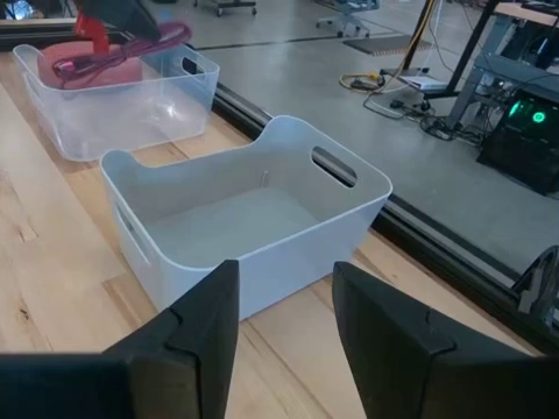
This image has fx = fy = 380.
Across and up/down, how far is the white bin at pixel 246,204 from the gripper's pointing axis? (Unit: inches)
Go 0.6 in left and 2.8 in down.

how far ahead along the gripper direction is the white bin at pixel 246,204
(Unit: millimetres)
264 mm forward.

